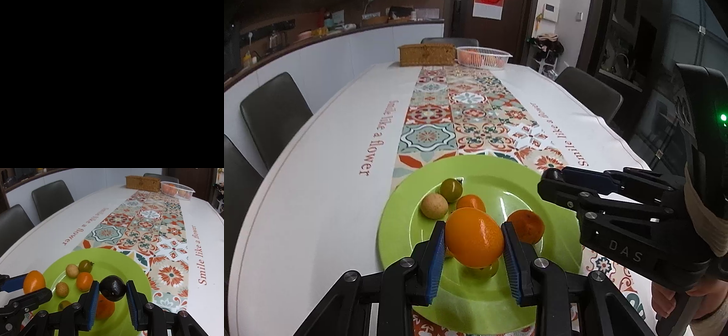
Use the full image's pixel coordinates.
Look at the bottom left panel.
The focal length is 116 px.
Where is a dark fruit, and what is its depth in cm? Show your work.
Pixel: (112, 288)
Opposite edges: (104, 277), (122, 298)
Size in the image = √((122 − 104)² + (298 − 277)²) = 28 px
True size ≈ 2.8 cm
Depth = focal length × true size / size in the image = 116 × 2.8 / 28 = 11.6 cm
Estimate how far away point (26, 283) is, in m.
0.105
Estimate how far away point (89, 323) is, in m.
0.068
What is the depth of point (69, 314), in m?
0.069
